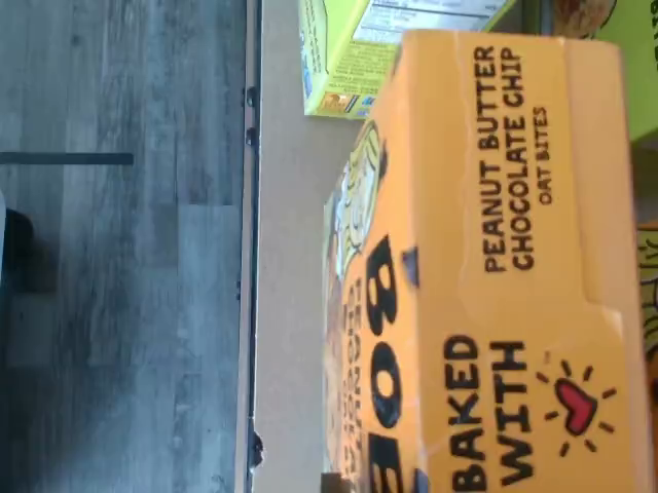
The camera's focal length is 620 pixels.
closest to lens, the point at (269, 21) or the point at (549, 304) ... the point at (549, 304)
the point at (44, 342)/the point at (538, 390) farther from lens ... the point at (44, 342)
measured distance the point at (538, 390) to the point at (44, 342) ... 93.9 cm
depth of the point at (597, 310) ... 12.1 cm
